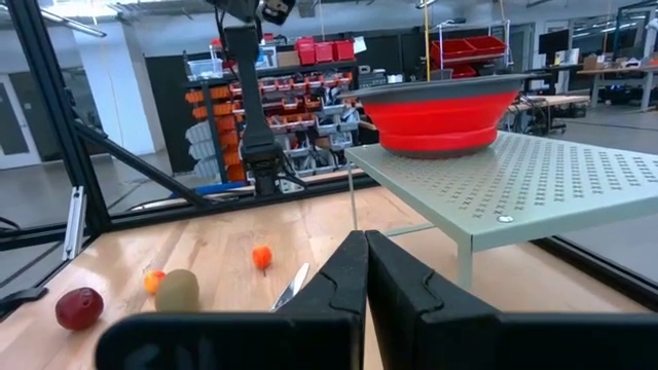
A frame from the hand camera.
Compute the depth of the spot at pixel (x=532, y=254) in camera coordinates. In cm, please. It's about 44.2 cm away.
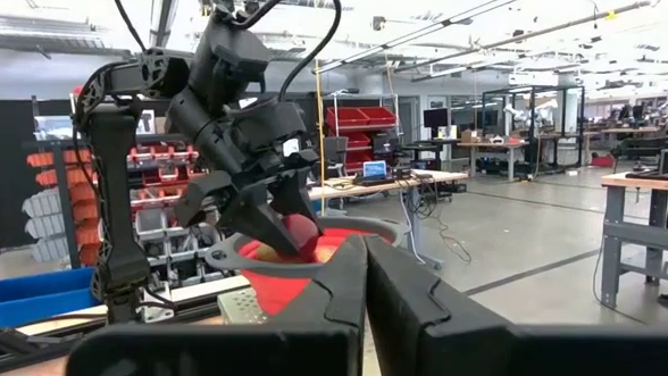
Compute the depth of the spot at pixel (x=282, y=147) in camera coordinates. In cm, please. It's about 38.7 cm away.
